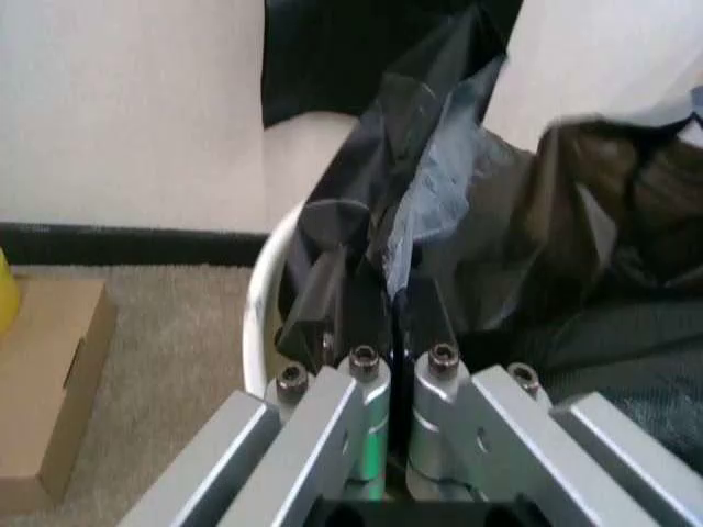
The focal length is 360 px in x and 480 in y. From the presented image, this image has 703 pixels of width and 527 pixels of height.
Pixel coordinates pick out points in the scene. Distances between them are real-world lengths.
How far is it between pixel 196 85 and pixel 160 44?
47mm

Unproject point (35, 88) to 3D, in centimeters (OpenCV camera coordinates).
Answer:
(-35.3, -15.1, 39.3)

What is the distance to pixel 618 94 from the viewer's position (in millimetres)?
565

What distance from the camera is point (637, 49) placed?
529 millimetres

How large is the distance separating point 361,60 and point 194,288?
1.129 feet

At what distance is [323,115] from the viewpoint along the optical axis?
47.9cm

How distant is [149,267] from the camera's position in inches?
21.13

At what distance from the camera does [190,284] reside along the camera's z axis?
53.8 centimetres

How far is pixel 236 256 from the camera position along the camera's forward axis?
56.6 cm

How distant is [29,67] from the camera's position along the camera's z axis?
15.06 inches

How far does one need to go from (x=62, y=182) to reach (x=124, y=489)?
30.2 cm

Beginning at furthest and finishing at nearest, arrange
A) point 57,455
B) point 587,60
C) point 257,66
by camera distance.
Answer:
point 587,60 > point 257,66 > point 57,455

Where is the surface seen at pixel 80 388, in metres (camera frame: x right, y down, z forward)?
(-0.294, 0.099, 0.383)

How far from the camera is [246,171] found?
498mm

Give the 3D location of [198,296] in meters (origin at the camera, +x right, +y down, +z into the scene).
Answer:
(-0.227, 0.034, 0.529)

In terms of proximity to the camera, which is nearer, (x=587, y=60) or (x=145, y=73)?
(x=145, y=73)

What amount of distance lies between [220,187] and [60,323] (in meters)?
0.222

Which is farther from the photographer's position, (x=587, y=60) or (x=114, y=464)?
(x=587, y=60)

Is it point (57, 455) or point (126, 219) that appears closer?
point (57, 455)

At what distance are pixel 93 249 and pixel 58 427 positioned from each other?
0.227 metres

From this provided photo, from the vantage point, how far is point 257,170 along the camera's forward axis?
1.643 feet

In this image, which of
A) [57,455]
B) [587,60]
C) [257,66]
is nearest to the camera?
[57,455]

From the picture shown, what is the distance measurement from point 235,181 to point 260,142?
0.193 ft
